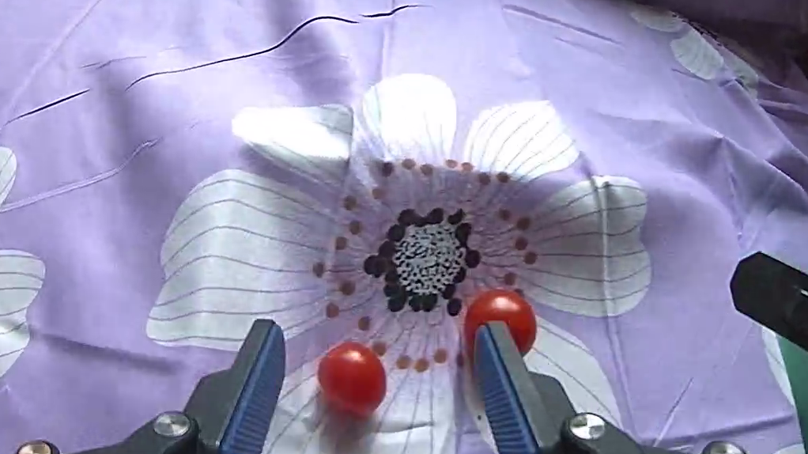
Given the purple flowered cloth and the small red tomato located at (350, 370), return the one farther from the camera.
The purple flowered cloth.
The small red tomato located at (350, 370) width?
2.7 cm.
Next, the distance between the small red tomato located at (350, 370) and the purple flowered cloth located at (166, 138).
14.3 cm.
